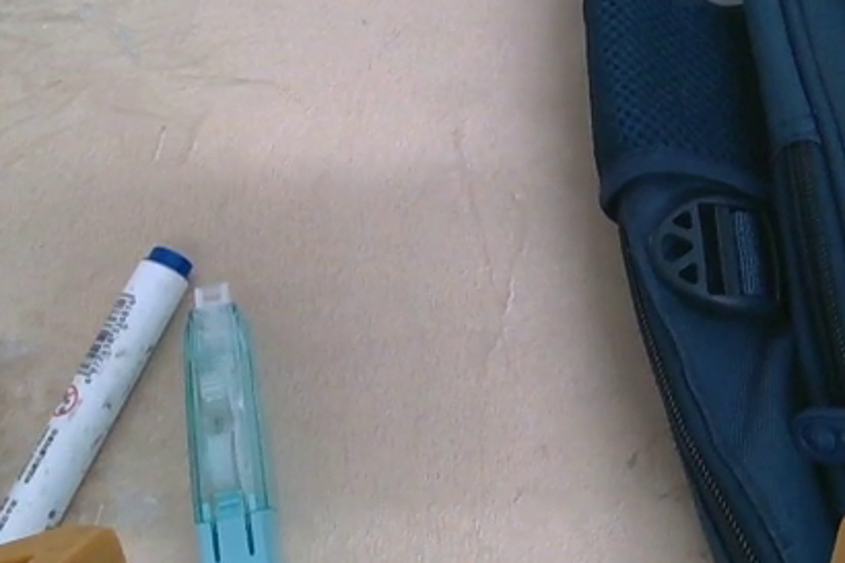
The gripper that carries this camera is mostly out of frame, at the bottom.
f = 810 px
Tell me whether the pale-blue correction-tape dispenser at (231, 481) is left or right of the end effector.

left

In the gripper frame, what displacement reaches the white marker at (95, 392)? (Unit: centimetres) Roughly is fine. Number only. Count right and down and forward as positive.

[-9, 5, 10]

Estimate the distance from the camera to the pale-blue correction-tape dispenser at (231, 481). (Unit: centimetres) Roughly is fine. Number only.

19

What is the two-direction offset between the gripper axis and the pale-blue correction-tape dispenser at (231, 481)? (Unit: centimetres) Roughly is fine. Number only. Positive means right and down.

[-6, 6]

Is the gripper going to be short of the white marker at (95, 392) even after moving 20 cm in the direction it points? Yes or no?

no

